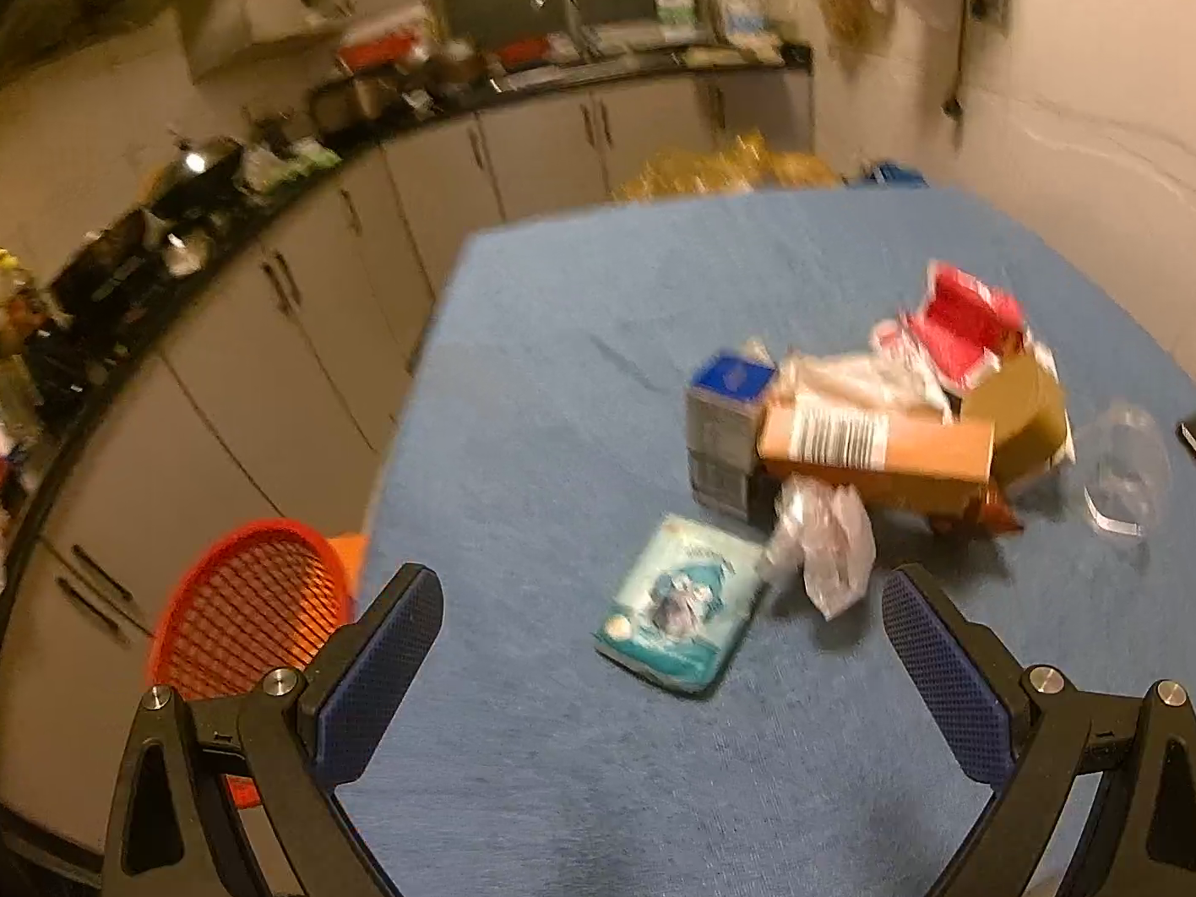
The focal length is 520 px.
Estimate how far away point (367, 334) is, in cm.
130.5
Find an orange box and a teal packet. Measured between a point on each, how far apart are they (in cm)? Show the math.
Orange box: at (902, 462), depth ≈ 19.6 cm
Teal packet: at (682, 611), depth ≈ 21.2 cm
Difference across the image ≈ 11.1 cm
Depth difference = 21.2 - 19.6 = 1.6 cm
Distance = sqrt(difference across the image^2 + depth difference^2) = sqrt(11.1^2 + 1.6^2) = 11.2 cm
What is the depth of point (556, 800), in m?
0.17
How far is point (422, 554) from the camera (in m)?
0.27
